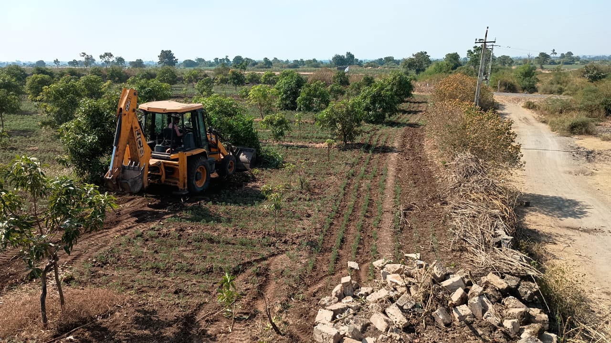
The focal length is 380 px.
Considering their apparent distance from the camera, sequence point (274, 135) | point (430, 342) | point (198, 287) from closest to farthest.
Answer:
point (430, 342) < point (198, 287) < point (274, 135)

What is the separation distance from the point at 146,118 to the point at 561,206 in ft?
44.3

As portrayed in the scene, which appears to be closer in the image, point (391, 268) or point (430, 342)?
point (430, 342)

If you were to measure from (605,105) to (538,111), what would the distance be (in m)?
4.98

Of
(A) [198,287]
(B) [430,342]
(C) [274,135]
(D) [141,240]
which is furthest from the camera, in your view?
(C) [274,135]

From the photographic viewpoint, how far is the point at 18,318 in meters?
5.83

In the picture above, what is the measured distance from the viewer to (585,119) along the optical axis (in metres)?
23.7

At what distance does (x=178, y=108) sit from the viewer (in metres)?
11.0

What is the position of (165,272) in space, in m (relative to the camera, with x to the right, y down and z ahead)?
(-2.82, 2.04, 7.67)

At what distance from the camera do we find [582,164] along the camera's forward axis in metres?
17.4

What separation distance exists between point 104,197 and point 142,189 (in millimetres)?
4559

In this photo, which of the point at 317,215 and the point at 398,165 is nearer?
the point at 317,215

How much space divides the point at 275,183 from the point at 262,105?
13424 mm

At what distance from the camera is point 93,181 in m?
11.5

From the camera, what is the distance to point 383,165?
646 inches

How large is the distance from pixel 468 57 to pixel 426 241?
211 ft

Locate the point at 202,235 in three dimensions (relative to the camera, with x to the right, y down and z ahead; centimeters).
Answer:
(-249, 156, 920)

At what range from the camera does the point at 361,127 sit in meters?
25.5

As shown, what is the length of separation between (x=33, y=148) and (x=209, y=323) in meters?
17.1

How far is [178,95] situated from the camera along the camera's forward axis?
156 ft

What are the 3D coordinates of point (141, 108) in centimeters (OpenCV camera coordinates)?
(-482, -185, 1113)

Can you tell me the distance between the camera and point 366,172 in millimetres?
15375
